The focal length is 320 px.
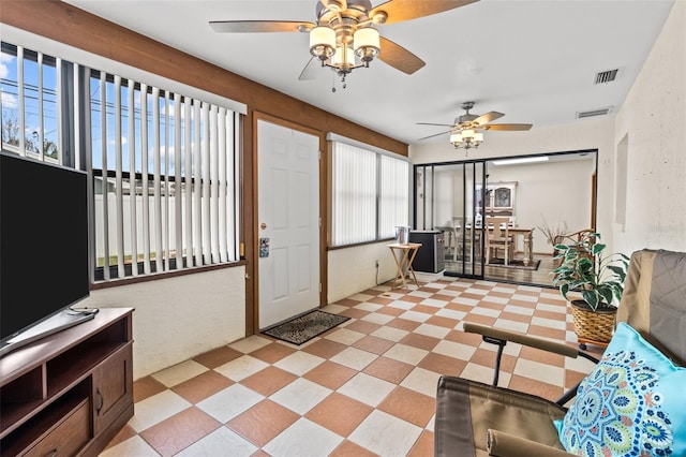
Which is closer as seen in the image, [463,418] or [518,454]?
[518,454]

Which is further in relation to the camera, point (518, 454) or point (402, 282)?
point (402, 282)

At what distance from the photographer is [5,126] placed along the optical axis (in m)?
1.80

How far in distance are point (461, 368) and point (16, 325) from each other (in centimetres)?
272

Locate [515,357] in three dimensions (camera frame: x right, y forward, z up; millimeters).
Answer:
(1485, 2760, -1115)

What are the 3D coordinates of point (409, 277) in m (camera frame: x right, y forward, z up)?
(1.21, 5.78, -0.88)

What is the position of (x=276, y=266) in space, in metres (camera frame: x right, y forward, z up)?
(-0.74, 3.53, -0.42)

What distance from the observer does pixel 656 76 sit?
2400 mm

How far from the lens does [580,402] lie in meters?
1.16

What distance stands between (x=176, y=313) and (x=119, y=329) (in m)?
0.66

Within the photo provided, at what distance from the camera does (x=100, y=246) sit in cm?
219

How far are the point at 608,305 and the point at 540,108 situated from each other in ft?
8.52

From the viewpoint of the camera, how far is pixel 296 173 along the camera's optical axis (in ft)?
12.3

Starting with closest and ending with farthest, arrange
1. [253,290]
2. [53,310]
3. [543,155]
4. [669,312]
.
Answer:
[669,312] → [53,310] → [253,290] → [543,155]

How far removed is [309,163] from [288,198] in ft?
1.87

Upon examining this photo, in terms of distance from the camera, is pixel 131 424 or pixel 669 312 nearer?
pixel 669 312

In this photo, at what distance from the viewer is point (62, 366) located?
1.59m

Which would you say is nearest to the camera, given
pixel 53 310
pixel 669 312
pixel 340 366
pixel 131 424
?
pixel 669 312

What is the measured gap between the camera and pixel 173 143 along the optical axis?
260 cm

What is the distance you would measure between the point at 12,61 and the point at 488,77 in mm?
3622

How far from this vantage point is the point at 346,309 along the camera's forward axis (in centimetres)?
411

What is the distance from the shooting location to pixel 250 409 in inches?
80.7

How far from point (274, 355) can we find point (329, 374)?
60cm
